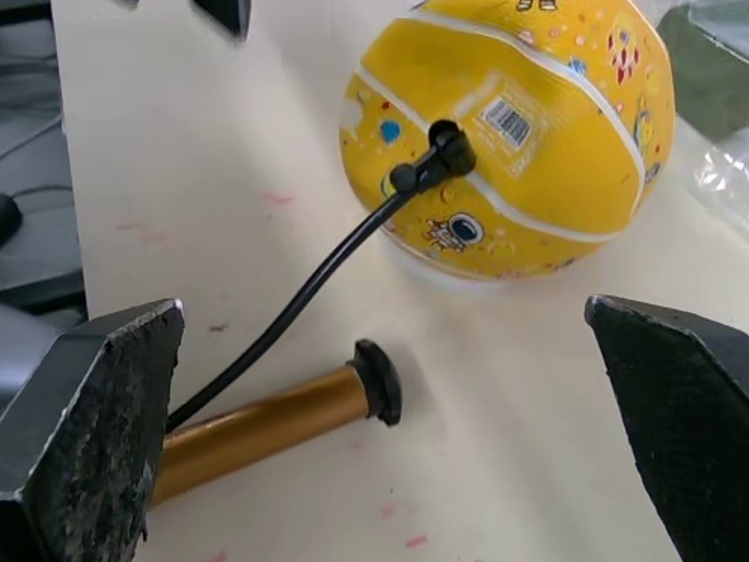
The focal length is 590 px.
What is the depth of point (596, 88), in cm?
24.6
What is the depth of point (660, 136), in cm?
27.0
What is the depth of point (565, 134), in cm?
24.9
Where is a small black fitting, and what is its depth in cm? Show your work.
Location: (371, 365)
Edges: (362, 339), (393, 424)
Size in the image = √((393 − 362)² + (424 − 339)²) = 90 px
Real size ≈ 4.5 cm
Distance from the camera = focal length × real size ÷ size in the image = 590 × 4.5 ÷ 90 = 29.5 cm
